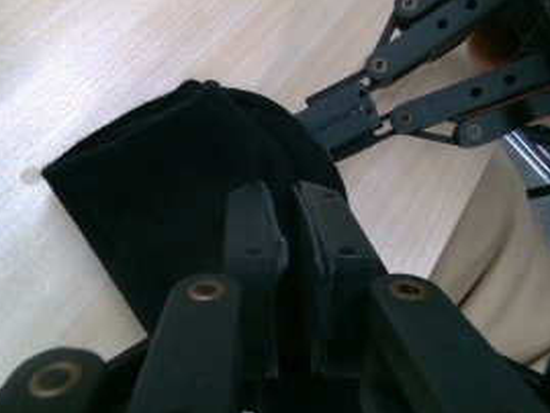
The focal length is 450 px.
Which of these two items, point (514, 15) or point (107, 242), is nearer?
point (107, 242)

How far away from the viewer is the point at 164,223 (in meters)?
0.122

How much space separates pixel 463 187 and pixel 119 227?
0.576ft

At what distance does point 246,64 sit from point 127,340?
11.9 cm

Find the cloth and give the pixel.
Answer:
(162, 193)

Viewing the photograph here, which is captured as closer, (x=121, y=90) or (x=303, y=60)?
(x=121, y=90)

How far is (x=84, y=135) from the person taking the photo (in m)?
0.151

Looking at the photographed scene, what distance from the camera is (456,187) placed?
22.9 centimetres

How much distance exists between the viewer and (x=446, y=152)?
22.9 centimetres

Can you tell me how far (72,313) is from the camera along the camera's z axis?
141mm

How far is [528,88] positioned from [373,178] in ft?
0.244

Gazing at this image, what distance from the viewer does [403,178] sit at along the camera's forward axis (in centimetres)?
21.4

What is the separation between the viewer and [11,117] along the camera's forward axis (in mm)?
141

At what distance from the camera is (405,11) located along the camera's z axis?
0.512 feet

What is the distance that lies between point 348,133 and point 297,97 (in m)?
0.042

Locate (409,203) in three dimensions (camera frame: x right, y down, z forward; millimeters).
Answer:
(62, -2, 213)

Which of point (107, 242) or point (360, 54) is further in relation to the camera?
point (360, 54)

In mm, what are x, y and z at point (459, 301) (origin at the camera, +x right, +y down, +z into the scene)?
(130, 67, 330)
